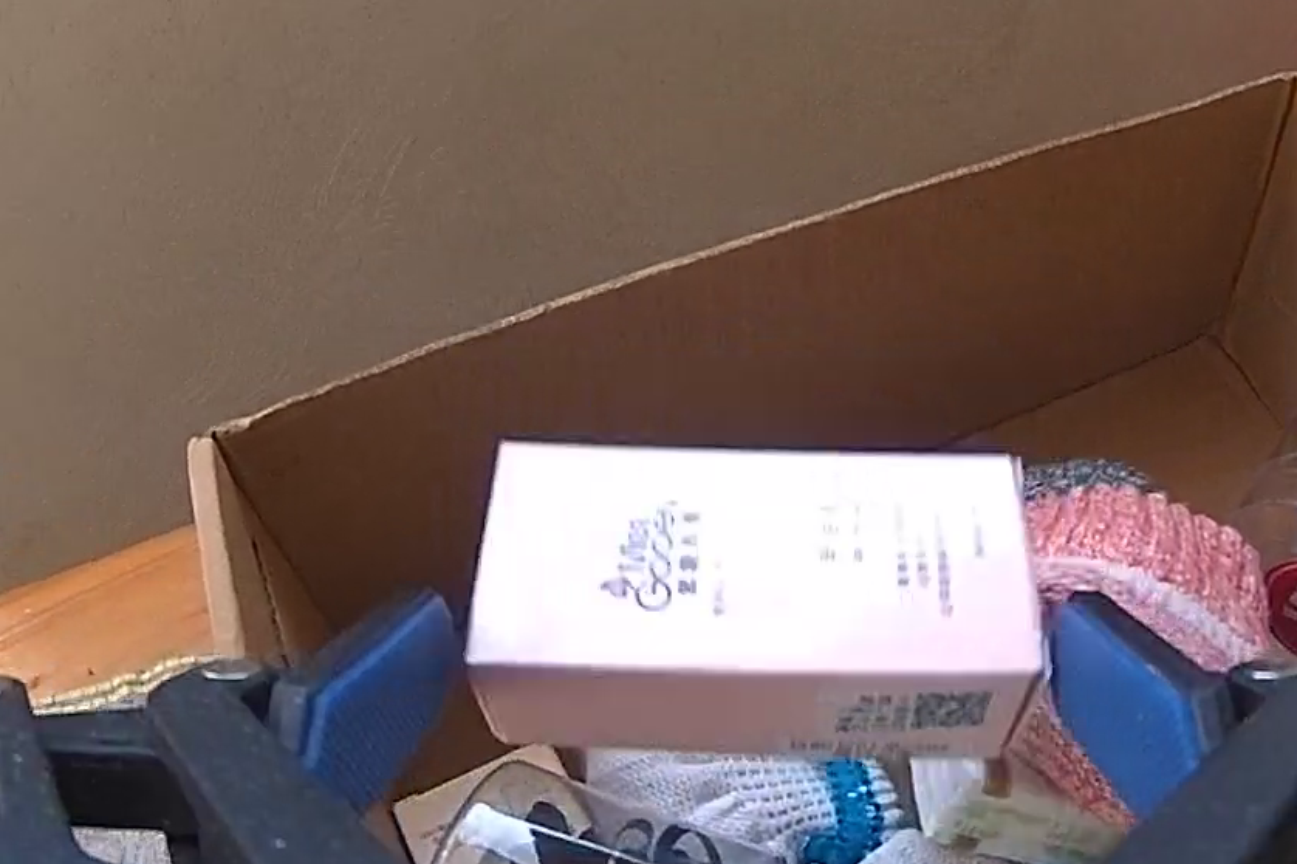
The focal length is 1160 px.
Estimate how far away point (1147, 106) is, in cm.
72.8
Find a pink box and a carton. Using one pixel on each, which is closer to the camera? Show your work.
Pink box: at (756, 590), depth ≈ 12.7 cm
Carton: at (609, 360), depth ≈ 24.6 cm
Compare the depths: 12.7 < 24.6
Closer to the camera: pink box
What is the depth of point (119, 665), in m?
0.291
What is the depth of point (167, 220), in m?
0.490
